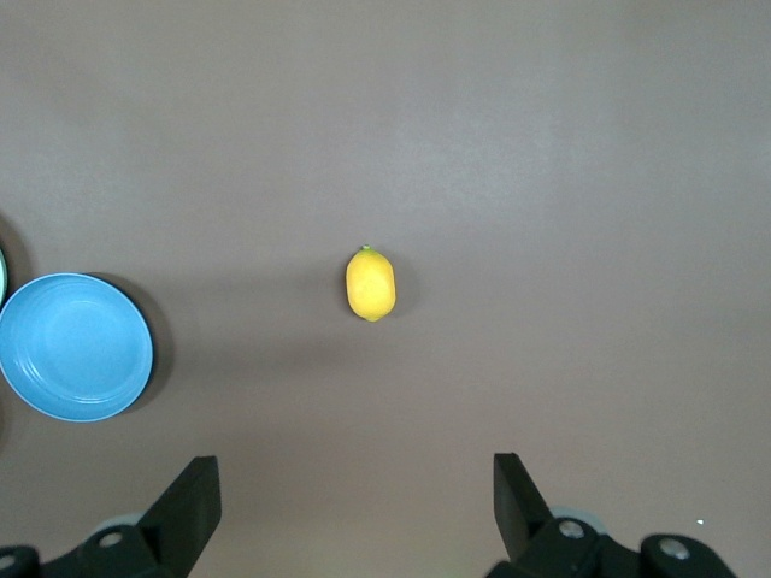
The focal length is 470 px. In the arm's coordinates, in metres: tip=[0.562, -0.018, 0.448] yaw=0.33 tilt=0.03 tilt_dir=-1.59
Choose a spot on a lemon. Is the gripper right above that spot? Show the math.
Lemon: pixel (370, 283)
Where the gripper would land: (379, 292)
Gap right in the picture ~ -0.010 m
Gap up in the picture ~ 0.011 m
Picture right, in the arm's axes = (cos(yaw), sin(yaw)) = (cos(0.33), sin(0.33)) = (0.946, 0.324)
Picture up, in the arm's axes = (-sin(yaw), cos(yaw)) = (-0.324, 0.946)
Move = gap right * picture right + gap up * picture up = -0.010 * (0.946, 0.324) + 0.011 * (-0.324, 0.946) = (-0.013, 0.007) m
New position = tip + move = (0.562, -0.018) + (-0.013, 0.007) = (0.549, -0.011) m
Length of the move = sqrt((-0.013)**2 + 0.007**2) = 0.015 m
Lined up (within 0.02 m)? 0.015 < 0.02, so yes
